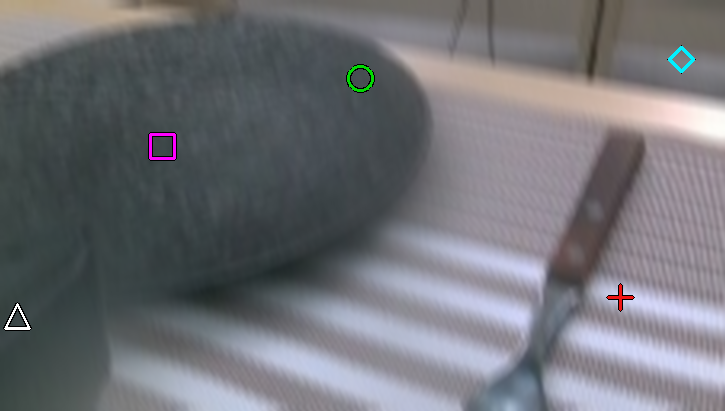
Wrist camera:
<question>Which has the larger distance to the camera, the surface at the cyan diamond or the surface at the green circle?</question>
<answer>the surface at the cyan diamond</answer>
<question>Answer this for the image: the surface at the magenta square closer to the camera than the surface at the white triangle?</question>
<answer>no</answer>
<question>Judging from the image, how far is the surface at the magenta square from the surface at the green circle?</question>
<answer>93mm</answer>
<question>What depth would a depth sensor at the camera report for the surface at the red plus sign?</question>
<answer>227mm</answer>
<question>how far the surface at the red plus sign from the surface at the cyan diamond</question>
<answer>1246mm</answer>
